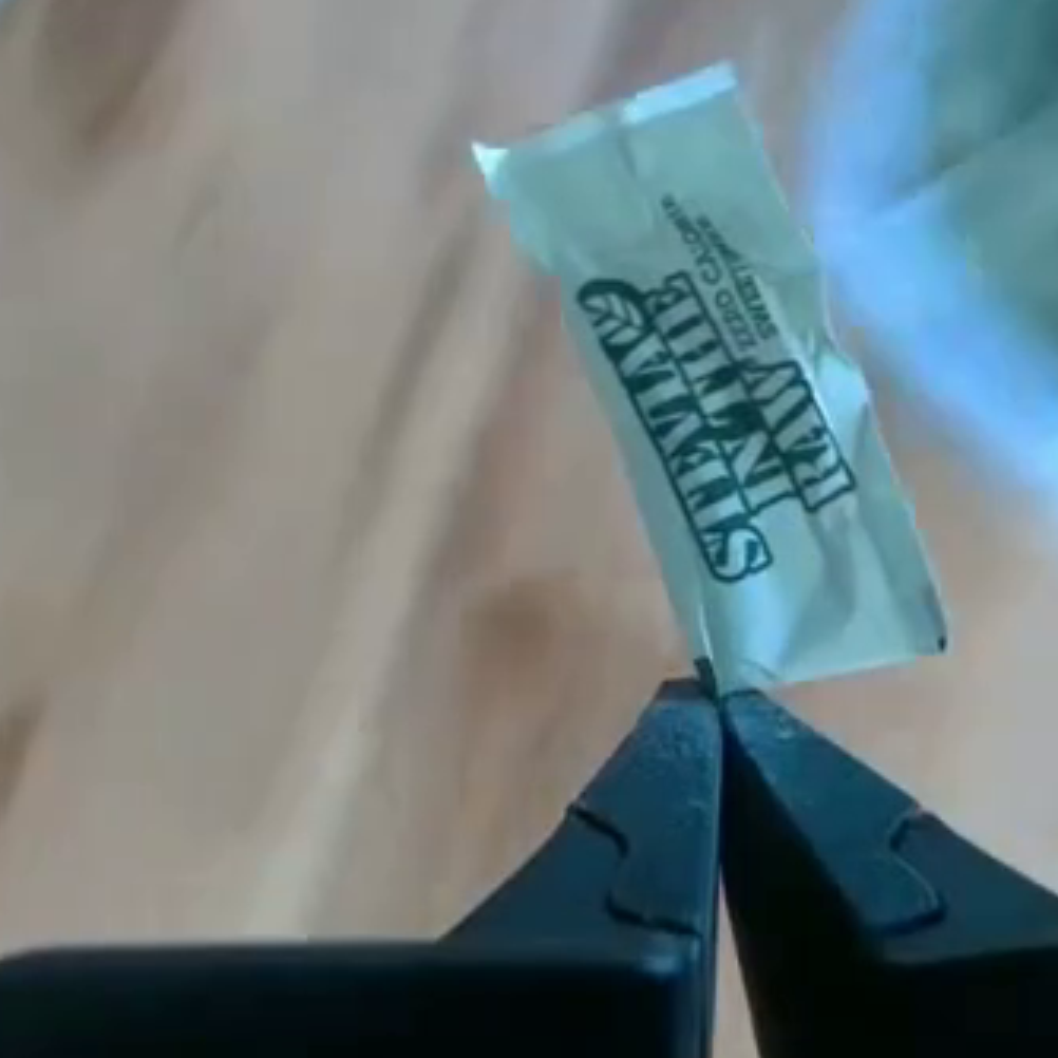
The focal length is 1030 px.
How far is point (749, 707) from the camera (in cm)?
9.9
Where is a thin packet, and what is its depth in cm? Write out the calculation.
Location: (635, 191)
Edges: (602, 109), (848, 668)
Span in the image = √((848 - 602)² + (668 - 109)²) = 611 px
Actual span ≈ 6.1 cm
Depth = focal length · actual span / span in the image = 1030 · 6.1 / 611 = 10.3 cm
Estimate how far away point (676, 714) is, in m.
0.098
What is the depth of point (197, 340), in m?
0.145
